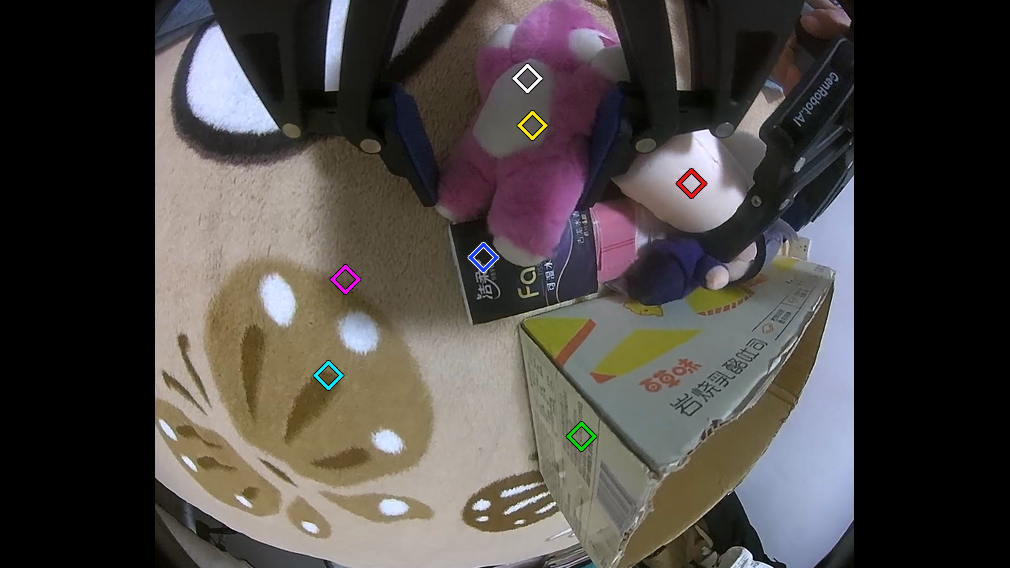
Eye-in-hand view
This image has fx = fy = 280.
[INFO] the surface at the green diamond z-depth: 9.5 cm
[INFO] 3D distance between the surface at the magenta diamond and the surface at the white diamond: 11.7 cm
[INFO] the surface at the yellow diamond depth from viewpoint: 8.4 cm
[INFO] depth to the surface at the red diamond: 9.6 cm
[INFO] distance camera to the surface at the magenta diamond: 12.2 cm
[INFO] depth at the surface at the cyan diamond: 12.9 cm
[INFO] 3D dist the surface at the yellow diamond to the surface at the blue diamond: 5.7 cm
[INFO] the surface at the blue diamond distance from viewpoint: 11.8 cm
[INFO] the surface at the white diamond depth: 7.8 cm
